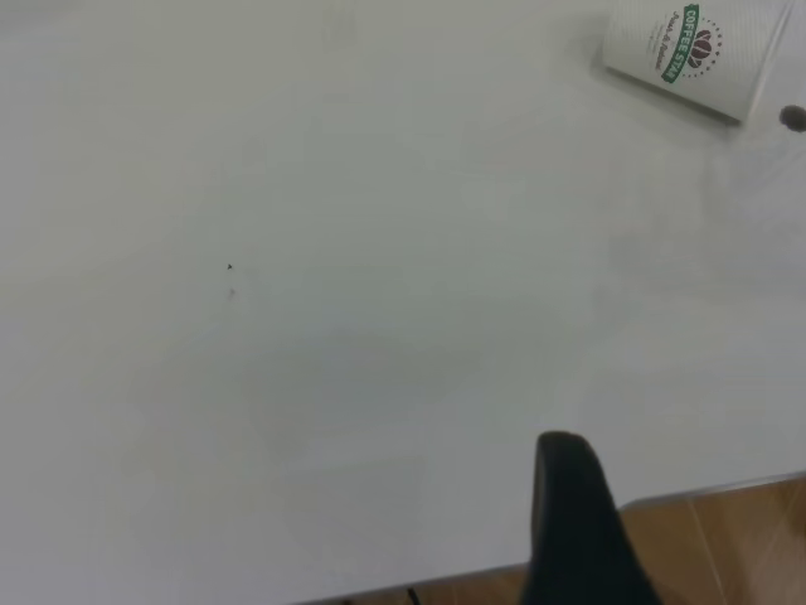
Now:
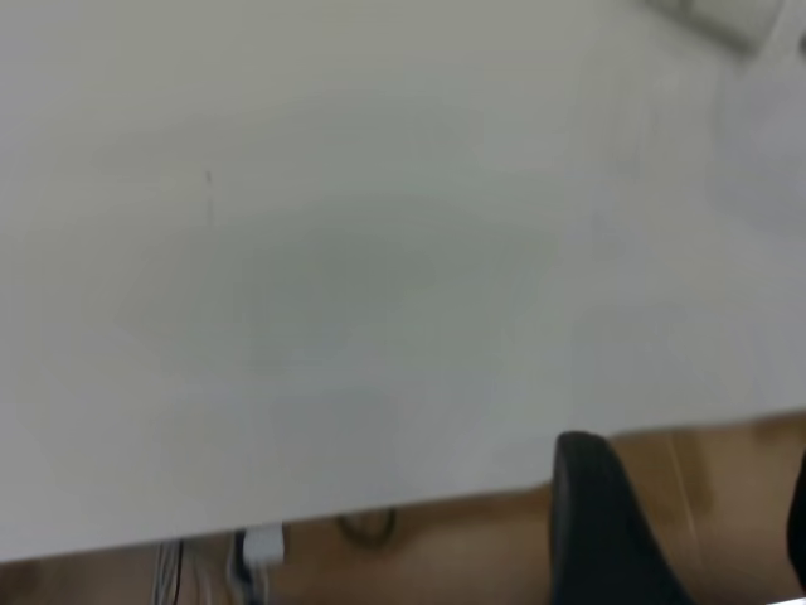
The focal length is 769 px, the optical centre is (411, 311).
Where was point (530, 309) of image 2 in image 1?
[539, 377]
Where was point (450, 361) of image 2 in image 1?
[461, 432]
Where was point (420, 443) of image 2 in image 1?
[434, 517]
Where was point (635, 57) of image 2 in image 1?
[625, 136]
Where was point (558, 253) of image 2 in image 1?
[563, 322]
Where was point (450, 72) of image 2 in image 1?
[448, 159]
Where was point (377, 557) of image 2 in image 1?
out of view
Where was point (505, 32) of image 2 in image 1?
[499, 120]
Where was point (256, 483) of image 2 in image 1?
[268, 565]
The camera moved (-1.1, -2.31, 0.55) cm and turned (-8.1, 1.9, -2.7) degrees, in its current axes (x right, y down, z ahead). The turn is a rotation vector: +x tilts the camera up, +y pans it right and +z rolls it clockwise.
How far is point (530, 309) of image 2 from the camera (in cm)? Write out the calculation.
Match in image 1: (539, 377)
Lens distortion: small
Corrected for the turn = (539, 377) rotated by (8.1, -1.9, 2.7) degrees = (512, 273)
Shift in y = 273 - 309 = -36 px
Pixels from centre = 273 - 311 = -38 px
Depth = (focal length * move down - pixels from centre * move ahead) / shift = (769 * (-2.31) - (-38) * 0.55) / (-36) = (-1776.39 - (-20.9)) / (-36) = -1755.49 / (-36) = 48.8 cm
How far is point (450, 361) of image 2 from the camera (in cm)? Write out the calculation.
Match in image 1: (461, 432)
Lens distortion: small
Corrected for the turn = (461, 432) rotated by (8.1, -1.9, 2.7) degrees = (432, 324)
Shift in y = 324 - 361 = -37 px
Pixels from centre = 324 - 311 = 13 px
Depth = (focal length * move down - pixels from centre * move ahead) / shift = (769 * (-2.31) - 13 * 0.55) / (-37) = (-1776.39 - 7.15) / (-37) = -1783.54 / (-37) = 48.2 cm
